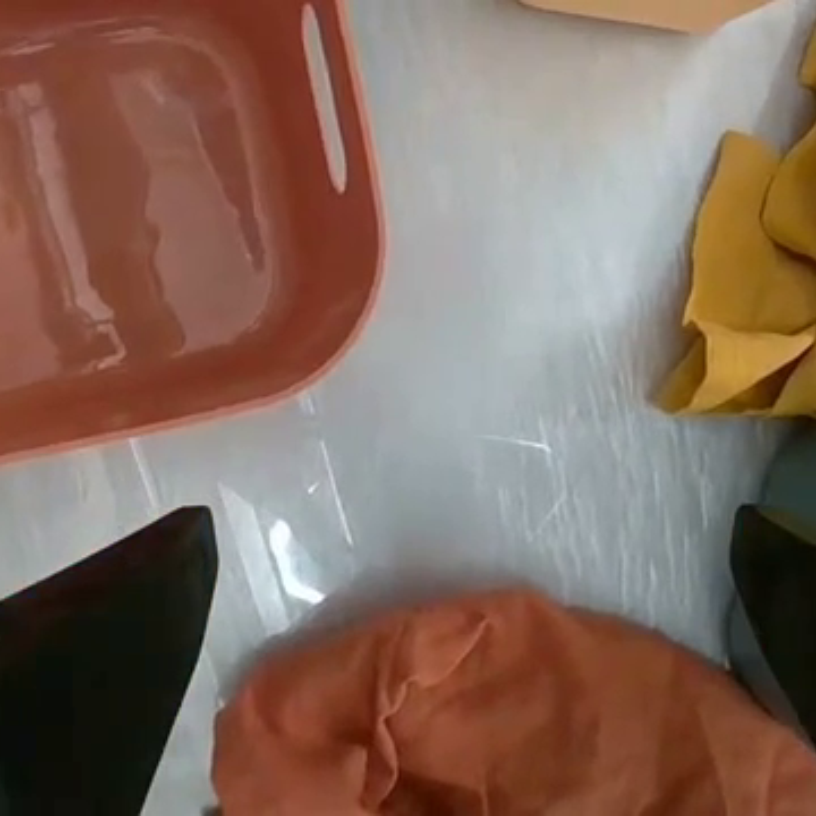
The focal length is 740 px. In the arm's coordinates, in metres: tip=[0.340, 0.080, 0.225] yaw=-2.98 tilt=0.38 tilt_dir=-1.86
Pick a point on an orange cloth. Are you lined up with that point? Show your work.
Orange cloth: pixel (513, 715)
Going straight down, the gripper lands at: (348, 439)
Offset right in the image ≈ 0.073 m
Offset up in the image ≈ -0.123 m
Image right, in the arm's axes = (cos(yaw), sin(yaw)) = (cos(-2.98), sin(-2.98)) = (-0.987, -0.161)
Image up, in the arm's axes = (-sin(yaw), cos(yaw)) = (0.161, -0.987)
Move = offset right × image right + offset up × image up = 0.073 × (-0.987, -0.161) + (-0.123) × (0.161, -0.987) = (-0.092, 0.110) m
Target = tip + move = (0.340, 0.080) + (-0.092, 0.110) = (0.248, 0.190) m
Length of the move = √((-0.092)² + 0.110²) = 0.143 m
Lined up (within 0.02 m)? 0.143 ≥ 0.02, so no
